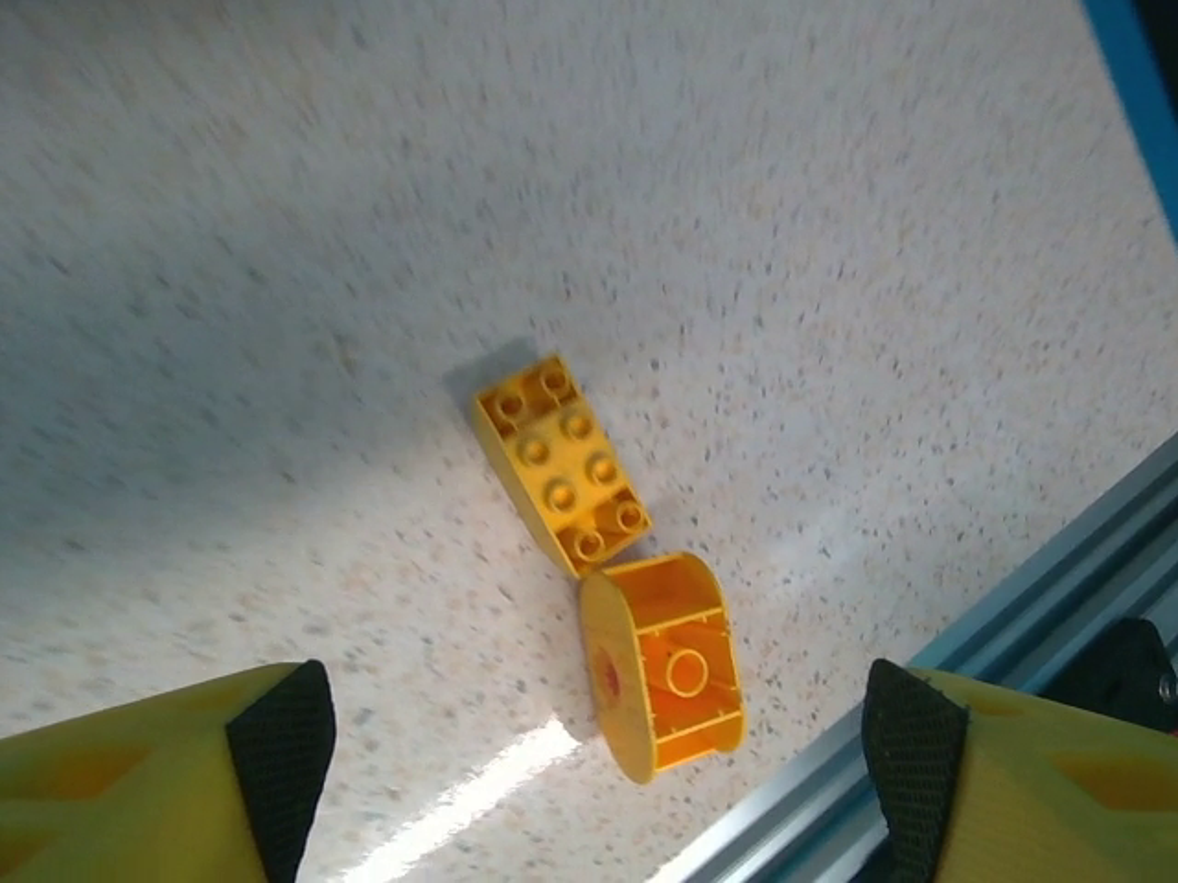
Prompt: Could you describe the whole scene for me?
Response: Two yellow toy building pieces lie close together on a pale speckled surface, one with studs on top and the other rounded with its hollow side showing. Two yellow gripper fingers with dark textured pads reach in from the lower corners. A grooved metal rail runs along the lower right, and a blue edge shows at the upper right.

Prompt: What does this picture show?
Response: It shows an open gripper above a speckled surface with two yellow toy building pieces on it.

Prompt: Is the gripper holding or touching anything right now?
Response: No, the gripper's fingers are open and nothing is held between them.

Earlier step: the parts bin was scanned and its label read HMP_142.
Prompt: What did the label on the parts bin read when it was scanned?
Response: The parts bin's label read HMP_142.

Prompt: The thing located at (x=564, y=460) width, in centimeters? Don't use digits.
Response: Three centimetres

